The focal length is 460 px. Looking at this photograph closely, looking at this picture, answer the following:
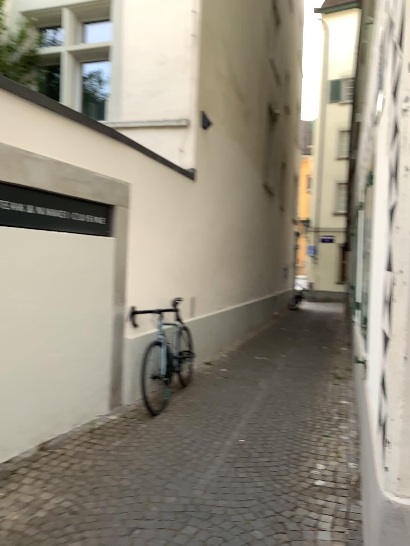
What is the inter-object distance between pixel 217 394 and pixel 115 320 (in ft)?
4.78

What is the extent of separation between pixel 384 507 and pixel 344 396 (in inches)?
130

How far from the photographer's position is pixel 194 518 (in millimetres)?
2598

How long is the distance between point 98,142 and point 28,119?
814 millimetres

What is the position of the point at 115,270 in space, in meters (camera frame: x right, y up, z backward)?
(-0.84, 0.00, -4.26)

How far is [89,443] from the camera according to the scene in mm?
3445

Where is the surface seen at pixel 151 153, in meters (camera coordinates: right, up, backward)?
(-0.57, 1.24, -4.82)

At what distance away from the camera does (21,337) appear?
10.5 ft

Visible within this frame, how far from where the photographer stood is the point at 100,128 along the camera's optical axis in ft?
12.8

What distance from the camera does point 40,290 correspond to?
3.36 meters

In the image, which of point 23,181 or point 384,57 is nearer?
point 384,57

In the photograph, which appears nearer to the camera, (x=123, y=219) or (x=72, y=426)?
(x=72, y=426)

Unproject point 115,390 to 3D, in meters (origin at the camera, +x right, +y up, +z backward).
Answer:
(-0.85, -1.12, -4.34)

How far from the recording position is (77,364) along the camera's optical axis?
3.79 meters

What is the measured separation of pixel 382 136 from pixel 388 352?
996 millimetres

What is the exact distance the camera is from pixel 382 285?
1854mm

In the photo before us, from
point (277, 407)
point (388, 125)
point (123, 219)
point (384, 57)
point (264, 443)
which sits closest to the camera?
point (388, 125)

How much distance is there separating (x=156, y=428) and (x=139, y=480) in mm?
885

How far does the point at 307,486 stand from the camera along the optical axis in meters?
2.94

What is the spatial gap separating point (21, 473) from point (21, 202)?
1801 mm

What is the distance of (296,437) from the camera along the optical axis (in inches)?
149

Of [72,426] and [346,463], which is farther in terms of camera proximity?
[72,426]

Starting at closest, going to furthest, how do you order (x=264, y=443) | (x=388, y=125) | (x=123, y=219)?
(x=388, y=125), (x=264, y=443), (x=123, y=219)
